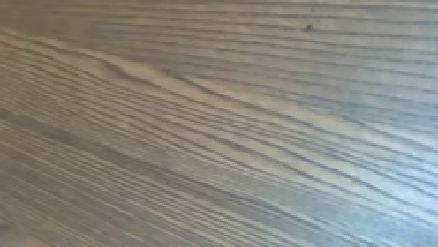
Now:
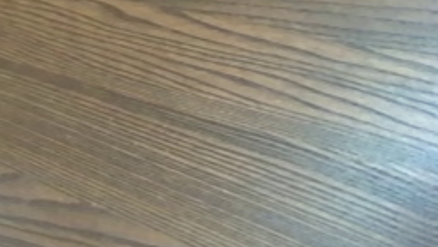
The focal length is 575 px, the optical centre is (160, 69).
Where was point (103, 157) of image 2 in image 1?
[96, 214]
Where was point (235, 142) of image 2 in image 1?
[228, 206]
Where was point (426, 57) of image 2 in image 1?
[417, 134]
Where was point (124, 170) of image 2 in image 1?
[117, 228]
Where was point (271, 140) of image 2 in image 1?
[263, 206]
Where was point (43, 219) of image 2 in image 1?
out of view
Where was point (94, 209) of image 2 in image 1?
out of view
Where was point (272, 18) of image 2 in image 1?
[269, 87]
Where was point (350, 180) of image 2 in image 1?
out of view
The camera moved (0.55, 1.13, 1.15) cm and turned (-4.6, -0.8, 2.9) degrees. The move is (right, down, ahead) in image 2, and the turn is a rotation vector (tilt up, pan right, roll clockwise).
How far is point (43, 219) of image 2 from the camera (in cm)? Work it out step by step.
In image 1: out of view, so can't triangulate
Depth ≈ 47.4 cm
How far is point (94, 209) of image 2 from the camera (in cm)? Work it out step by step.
In image 1: out of view, so can't triangulate
Depth ≈ 45.0 cm
